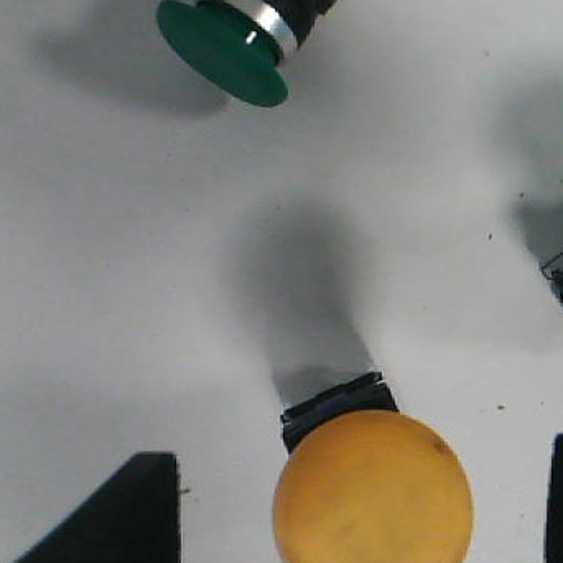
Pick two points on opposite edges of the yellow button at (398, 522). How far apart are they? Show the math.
Physical span ~ 3.8 cm
Opposite edges: (279, 483), (467, 546)
Span in the image = sqrt((467 - 279)**2 + (546 - 483)**2) = 198 px
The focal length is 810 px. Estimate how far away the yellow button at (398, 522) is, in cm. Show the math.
Distance from the camera = focal length * physical span / span in the image = 810 * 3.8 / 198 = 15.5 cm
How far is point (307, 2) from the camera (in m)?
0.203
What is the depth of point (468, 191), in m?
0.235
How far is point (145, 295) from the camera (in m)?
0.231
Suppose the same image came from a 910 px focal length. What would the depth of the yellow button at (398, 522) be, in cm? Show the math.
Distance from the camera = focal length * physical span / span in the image = 910 * 3.8 / 198 = 17.5 cm
